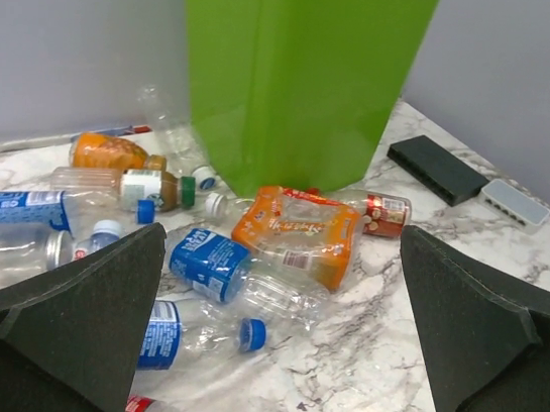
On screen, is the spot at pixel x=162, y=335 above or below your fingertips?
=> below
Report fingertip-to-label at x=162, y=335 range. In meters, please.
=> 0.228m
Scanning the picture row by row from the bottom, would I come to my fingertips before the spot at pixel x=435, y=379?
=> no
